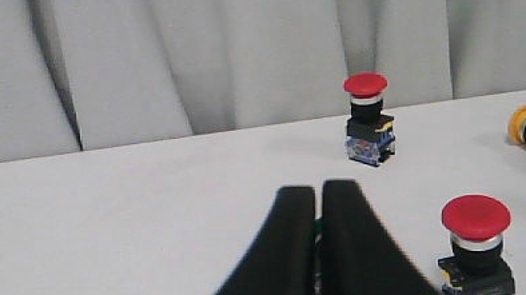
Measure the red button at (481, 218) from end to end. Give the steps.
Actual size ~ 3.7 cm
Edges: (442, 218), (510, 218)
Size in pixels = 510 - 442 = 68 px
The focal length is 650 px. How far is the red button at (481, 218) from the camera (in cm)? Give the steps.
Depth = focal length * actual size / size in pixels = 650 * 3.7 / 68 = 35.4 cm
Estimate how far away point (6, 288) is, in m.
0.490
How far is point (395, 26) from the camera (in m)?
0.654
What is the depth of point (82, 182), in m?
0.627
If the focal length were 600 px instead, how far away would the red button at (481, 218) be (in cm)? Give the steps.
Depth = focal length * actual size / size in pixels = 600 * 3.7 / 68 = 32.6 cm
